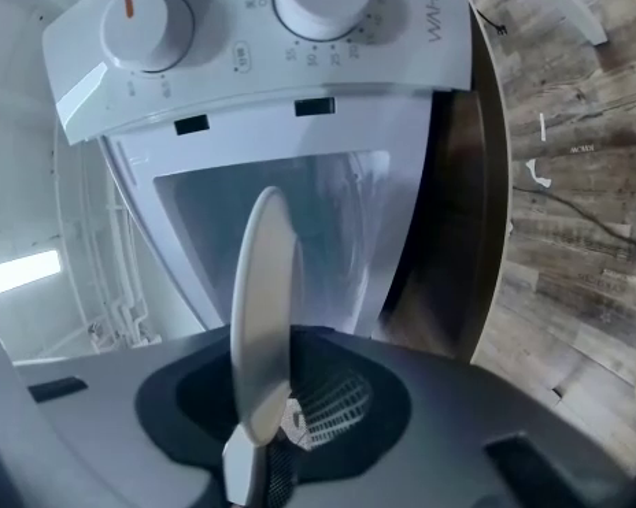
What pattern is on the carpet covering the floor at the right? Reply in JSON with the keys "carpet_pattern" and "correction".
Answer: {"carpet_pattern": null, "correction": "The floor at the right is not carpeted; it has a wood-plank look."}
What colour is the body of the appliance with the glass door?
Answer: The appliance's body is white.
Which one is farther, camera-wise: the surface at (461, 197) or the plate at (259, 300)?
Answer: The more distant is the surface at (461, 197).
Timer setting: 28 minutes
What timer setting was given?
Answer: The timer setting given was 28 minutes.
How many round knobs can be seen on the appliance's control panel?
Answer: Two round knobs can be seen.
